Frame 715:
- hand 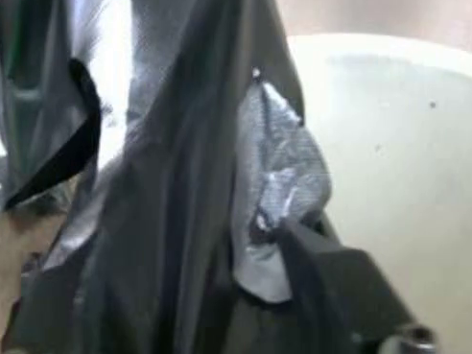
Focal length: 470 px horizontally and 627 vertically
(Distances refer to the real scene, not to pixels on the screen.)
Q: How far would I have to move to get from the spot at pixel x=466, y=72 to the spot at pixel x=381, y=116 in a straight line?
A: Somewhere around 4.2cm.
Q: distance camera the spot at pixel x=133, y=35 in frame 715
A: Its depth is about 12.3cm.
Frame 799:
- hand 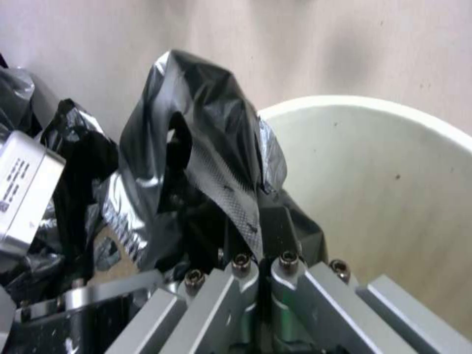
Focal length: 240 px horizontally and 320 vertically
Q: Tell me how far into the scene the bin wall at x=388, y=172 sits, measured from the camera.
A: That's 26.4cm.
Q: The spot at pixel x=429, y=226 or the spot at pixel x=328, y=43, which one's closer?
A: That's the spot at pixel x=429, y=226.
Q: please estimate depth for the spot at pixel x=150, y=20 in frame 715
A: About 12.5cm from the camera.
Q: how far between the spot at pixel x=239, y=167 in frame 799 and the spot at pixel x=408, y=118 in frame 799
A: Approximately 20.0cm.
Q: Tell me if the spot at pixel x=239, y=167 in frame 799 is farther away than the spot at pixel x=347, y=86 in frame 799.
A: no
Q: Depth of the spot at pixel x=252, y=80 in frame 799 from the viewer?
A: That's 47.8cm.
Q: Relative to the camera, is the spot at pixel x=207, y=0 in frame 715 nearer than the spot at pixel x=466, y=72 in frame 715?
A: yes
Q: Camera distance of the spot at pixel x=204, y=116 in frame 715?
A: It's 12.1cm away.
